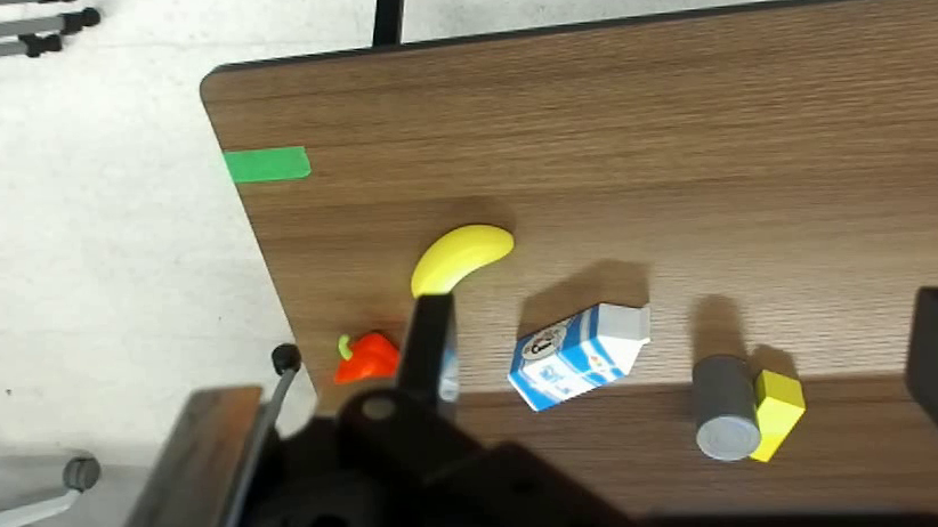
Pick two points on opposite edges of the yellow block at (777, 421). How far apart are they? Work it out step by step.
Real size ≈ 5.6 cm
Endpoints: (775, 453), (782, 375)
Apparent size = √((782 - 775)² + (453 - 375)²) = 78 px
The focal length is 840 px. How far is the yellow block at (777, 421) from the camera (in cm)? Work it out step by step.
Distance = focal length · real size / apparent size = 840 · 5.6 / 78 = 60.3 cm
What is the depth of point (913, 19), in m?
0.471
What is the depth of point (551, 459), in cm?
70.6
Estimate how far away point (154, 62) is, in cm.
142.7
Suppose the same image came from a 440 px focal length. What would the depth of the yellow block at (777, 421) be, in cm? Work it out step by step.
Distance = focal length · real size / apparent size = 440 · 5.6 / 78 = 31.6 cm
